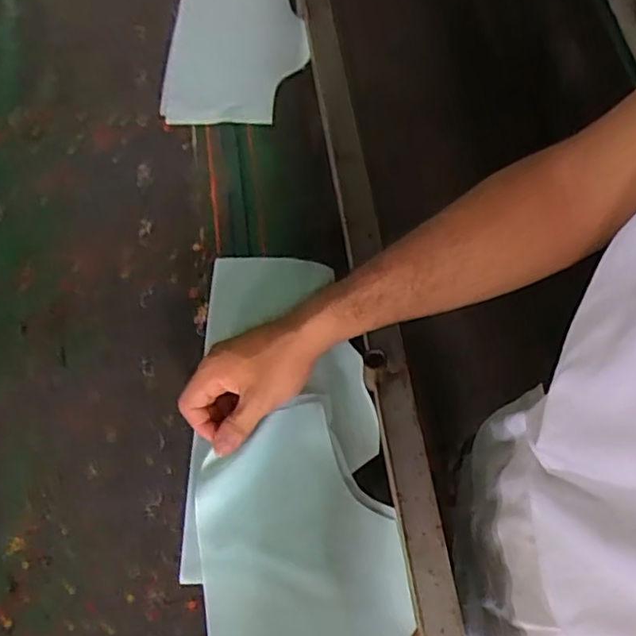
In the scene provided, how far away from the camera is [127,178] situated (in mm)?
712

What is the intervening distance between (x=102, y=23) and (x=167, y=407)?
0.578 meters

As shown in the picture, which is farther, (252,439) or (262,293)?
(262,293)

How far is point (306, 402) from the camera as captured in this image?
0.560m

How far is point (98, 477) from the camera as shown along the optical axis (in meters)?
0.551

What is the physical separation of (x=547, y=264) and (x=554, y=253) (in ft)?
0.042

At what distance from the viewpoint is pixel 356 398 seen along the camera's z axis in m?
0.567

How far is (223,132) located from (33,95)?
8.57 inches

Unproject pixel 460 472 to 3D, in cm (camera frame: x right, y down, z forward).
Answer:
(16.8, 18.3, 68.9)

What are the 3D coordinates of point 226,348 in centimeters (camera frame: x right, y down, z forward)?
(-7.2, 2.8, 51.6)

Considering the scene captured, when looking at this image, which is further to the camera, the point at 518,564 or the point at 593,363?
the point at 518,564

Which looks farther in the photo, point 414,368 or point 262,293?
point 414,368

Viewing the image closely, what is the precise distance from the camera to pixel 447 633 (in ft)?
1.501

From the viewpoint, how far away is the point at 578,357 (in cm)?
35.2

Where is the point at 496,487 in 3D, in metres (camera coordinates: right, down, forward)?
(0.156, 0.149, 0.504)

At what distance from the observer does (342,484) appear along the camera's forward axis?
0.528 m

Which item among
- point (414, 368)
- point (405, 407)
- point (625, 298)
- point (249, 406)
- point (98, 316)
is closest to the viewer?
point (625, 298)

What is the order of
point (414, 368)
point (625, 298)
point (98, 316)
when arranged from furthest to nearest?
point (414, 368)
point (98, 316)
point (625, 298)

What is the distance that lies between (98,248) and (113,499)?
259 millimetres

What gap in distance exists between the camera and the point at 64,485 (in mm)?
551

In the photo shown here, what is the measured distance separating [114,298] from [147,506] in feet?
0.695

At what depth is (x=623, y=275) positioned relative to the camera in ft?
1.078

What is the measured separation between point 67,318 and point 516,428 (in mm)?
435
